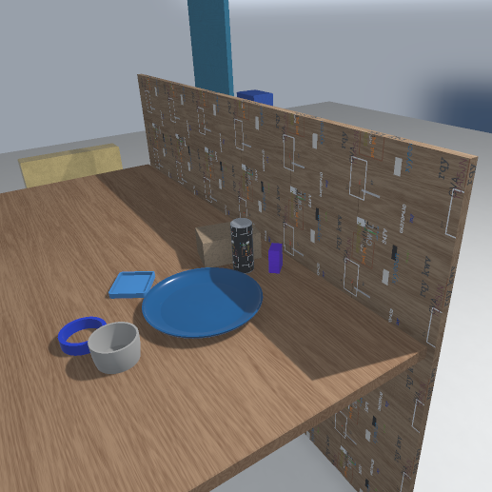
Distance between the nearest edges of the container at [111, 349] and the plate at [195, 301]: 4 centimetres
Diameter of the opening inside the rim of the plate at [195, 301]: 25 centimetres
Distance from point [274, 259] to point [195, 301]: 22 centimetres
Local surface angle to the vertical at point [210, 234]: 90°
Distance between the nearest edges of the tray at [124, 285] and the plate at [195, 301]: 2 centimetres
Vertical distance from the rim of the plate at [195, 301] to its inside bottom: 2 centimetres
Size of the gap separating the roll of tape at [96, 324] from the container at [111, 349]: 1 centimetre
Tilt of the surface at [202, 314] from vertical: 90°
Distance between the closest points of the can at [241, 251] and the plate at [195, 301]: 2 centimetres
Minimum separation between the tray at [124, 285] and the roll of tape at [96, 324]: 10 centimetres
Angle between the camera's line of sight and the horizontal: 28°
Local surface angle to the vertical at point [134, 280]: 89°
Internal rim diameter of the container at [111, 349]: 8 centimetres
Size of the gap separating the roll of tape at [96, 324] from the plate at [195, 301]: 7 centimetres
